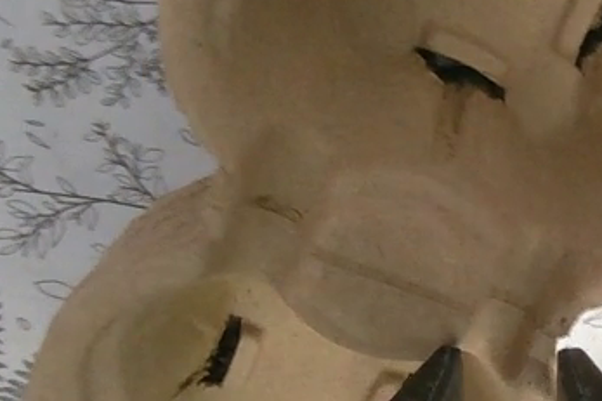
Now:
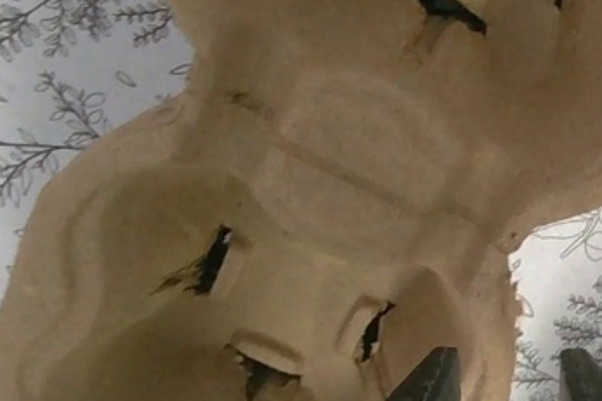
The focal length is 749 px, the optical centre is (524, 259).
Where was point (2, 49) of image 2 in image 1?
[53, 93]
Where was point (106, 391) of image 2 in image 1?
out of view
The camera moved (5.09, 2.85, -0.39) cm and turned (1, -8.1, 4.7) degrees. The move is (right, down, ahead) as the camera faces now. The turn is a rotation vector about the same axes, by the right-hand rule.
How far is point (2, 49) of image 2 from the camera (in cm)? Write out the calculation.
In image 1: (53, 93)
Lens distortion: too large to triangulate
Depth ≈ 20.4 cm
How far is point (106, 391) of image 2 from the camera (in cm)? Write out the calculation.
In image 1: out of view, so can't triangulate
Depth ≈ 16.9 cm
